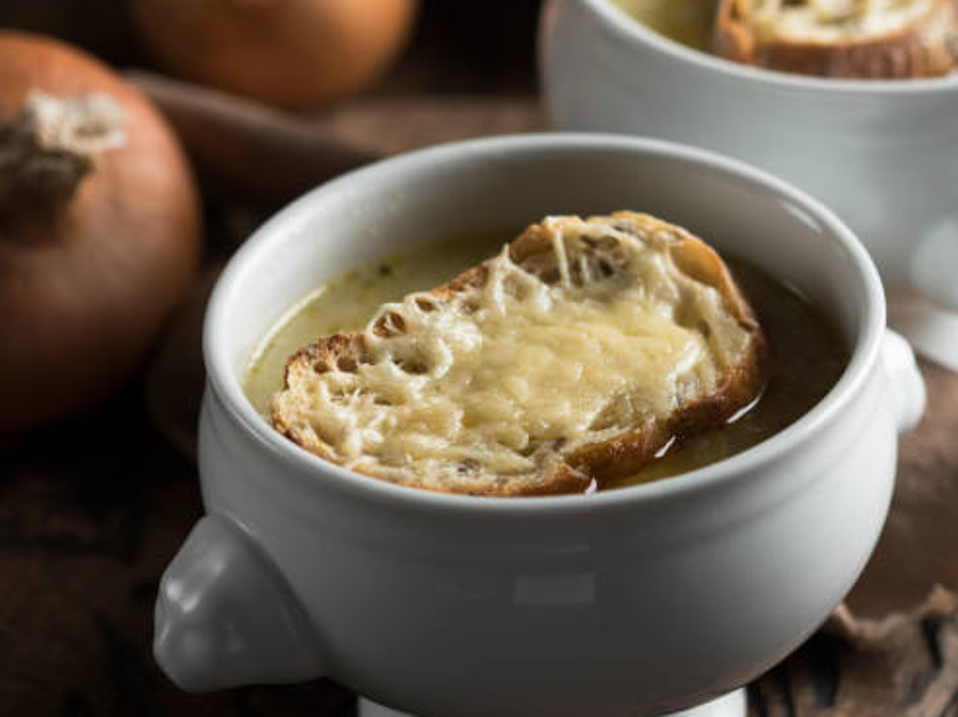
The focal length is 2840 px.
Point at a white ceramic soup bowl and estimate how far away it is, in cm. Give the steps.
Position in the image: (556, 578)
Edge pixels: (160, 659), (912, 362)
Span in pixels = sqrt((912 - 160)**2 + (659 - 362)**2) = 809 px
True span ~ 14.8 cm
Depth = focal length * true span / span in pixels = 2840 * 14.8 / 809 = 52.0 cm
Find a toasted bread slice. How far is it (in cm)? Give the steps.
Position in the image: (533, 364)
Edge pixels: (276, 426), (751, 309)
Span in pixels = sqrt((751 - 276)**2 + (426 - 309)**2) = 489 px
True span ~ 9.4 cm
Depth = focal length * true span / span in pixels = 2840 * 9.4 / 489 = 54.6 cm
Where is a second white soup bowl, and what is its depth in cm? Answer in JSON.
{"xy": [890, 142], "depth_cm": 61.4}
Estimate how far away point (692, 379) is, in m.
0.540
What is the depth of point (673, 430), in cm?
53.5
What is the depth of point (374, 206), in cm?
58.2
